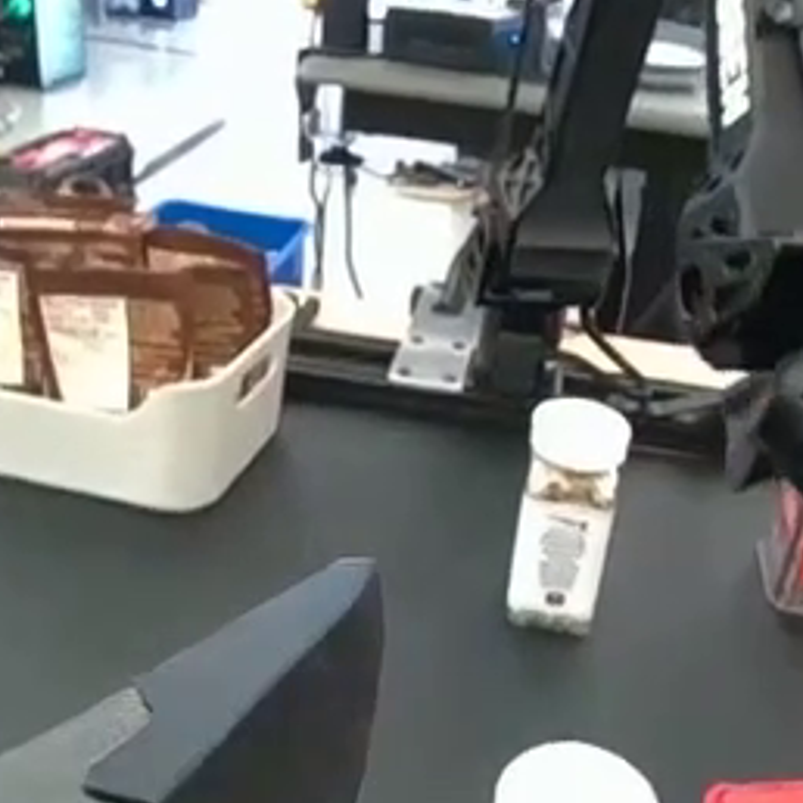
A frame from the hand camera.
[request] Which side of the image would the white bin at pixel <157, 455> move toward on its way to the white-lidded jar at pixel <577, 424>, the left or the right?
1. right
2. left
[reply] 1.
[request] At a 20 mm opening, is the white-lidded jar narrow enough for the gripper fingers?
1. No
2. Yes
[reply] 1.
